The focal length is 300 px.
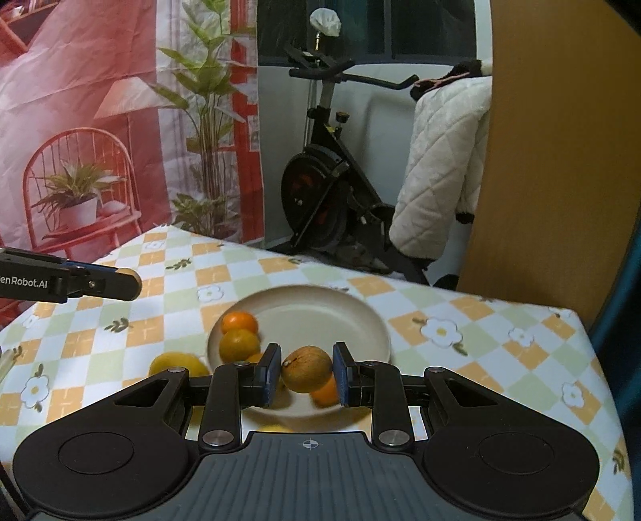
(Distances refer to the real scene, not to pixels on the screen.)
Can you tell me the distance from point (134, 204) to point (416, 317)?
95.3 centimetres

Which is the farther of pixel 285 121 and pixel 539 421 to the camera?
pixel 285 121

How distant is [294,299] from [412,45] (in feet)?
4.536

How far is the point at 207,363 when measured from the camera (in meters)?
0.282

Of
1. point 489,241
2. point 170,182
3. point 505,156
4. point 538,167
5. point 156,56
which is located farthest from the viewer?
point 170,182

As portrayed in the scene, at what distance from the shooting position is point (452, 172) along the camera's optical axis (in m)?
0.610

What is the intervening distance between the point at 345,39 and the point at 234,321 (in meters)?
1.703

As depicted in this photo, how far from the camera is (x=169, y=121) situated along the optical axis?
0.830 metres

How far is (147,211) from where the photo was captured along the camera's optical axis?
36.60 inches

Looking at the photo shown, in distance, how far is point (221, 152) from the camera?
39.60 inches

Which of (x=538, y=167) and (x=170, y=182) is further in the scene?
(x=170, y=182)

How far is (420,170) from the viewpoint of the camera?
66.9 centimetres

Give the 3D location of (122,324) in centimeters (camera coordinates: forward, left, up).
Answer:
(36.2, 26.2, -6.2)

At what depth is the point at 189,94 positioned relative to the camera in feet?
2.699

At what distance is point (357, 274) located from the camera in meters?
0.476

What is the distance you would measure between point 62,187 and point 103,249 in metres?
0.275

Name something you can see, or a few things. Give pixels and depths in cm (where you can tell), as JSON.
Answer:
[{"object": "large yellow fruit", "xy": [178, 363]}, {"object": "white quilted garment", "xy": [441, 168], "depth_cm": 62.1}, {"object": "tan wooden panel", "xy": [561, 160]}, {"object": "black exercise bike", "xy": [333, 188], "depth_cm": 119.9}, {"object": "pale stem scar", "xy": [290, 364]}]

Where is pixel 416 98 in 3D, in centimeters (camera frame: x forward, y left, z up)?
(81.5, -36.0, 60.5)
